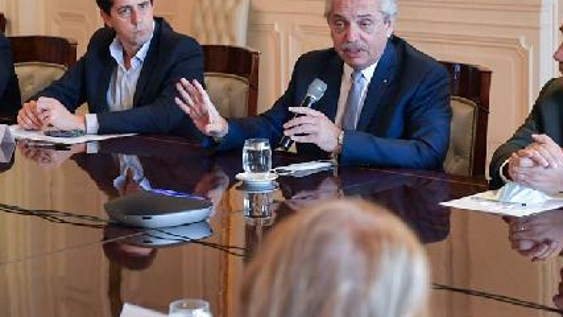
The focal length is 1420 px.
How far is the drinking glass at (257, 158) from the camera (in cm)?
367.2
